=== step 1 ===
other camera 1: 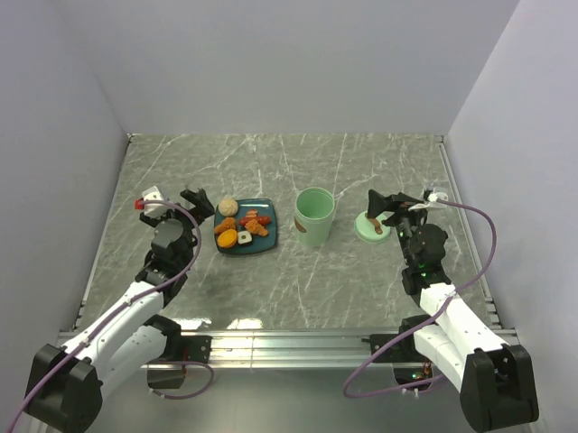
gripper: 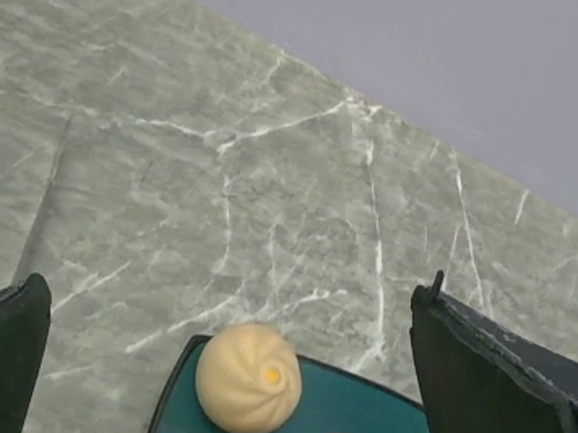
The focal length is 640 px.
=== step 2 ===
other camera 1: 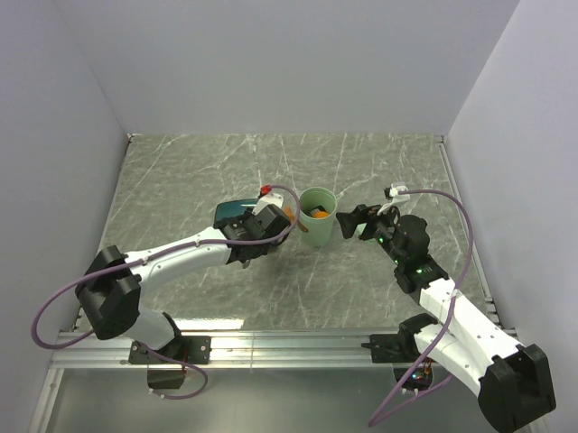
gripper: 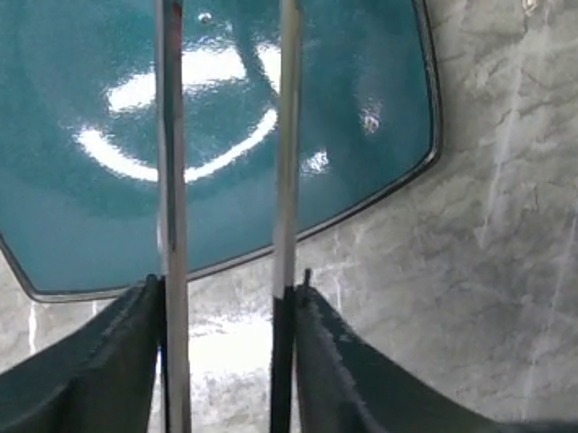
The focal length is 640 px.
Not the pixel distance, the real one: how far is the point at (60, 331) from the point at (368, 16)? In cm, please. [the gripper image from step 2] 18.1
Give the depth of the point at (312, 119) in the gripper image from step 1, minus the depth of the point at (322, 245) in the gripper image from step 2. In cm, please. 30.3
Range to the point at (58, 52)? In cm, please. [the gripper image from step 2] 23.6
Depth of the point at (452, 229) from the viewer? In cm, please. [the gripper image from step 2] 23.5
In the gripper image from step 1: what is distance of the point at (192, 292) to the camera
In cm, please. 39.0
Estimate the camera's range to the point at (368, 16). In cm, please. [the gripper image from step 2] 21.3
